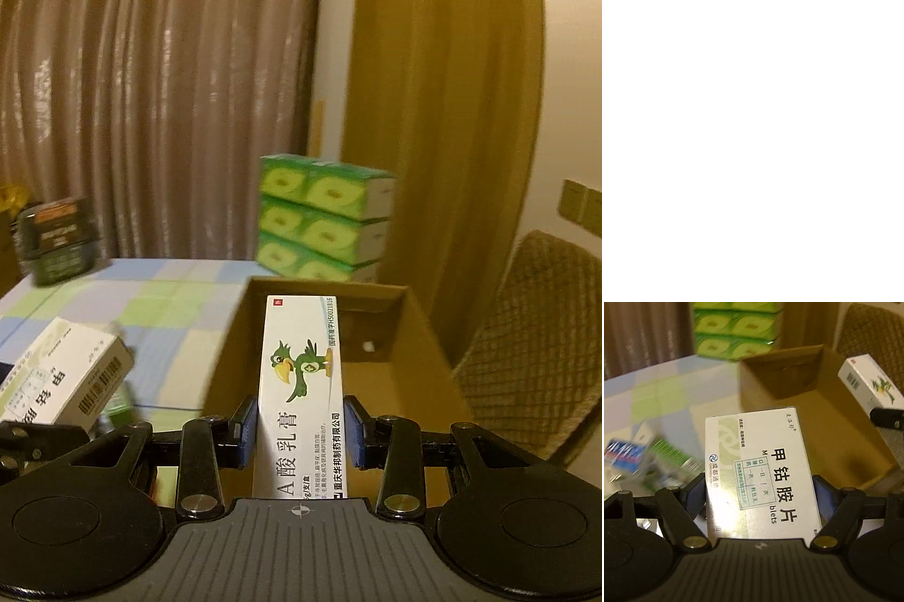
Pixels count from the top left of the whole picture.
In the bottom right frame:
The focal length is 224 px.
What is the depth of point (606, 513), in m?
0.07
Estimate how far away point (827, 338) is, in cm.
98.5
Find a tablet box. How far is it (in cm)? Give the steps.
Location: (762, 473)
Opposite edges: (706, 480), (810, 476)
Apparent size = sqrt((810 - 706)^2 + (480 - 476)^2) = 104 px
Physical size ≈ 6.7 cm
Distance = focal length * physical size / apparent size = 224 * 6.7 / 104 = 14.4 cm
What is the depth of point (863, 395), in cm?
21.3
